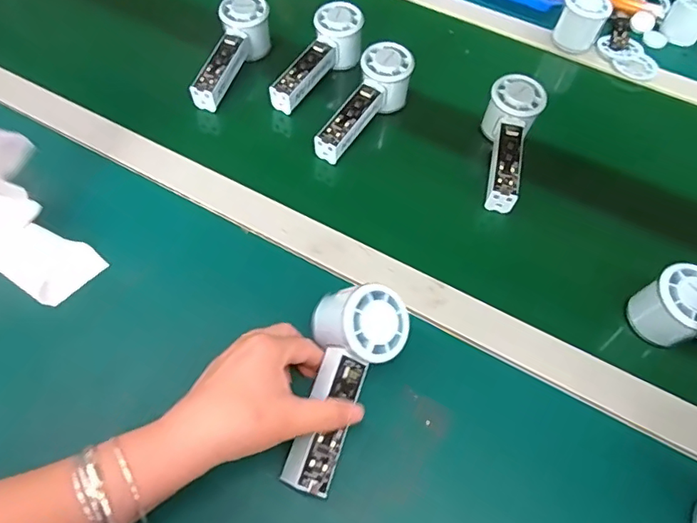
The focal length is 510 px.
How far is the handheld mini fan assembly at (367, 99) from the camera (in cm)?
56.1
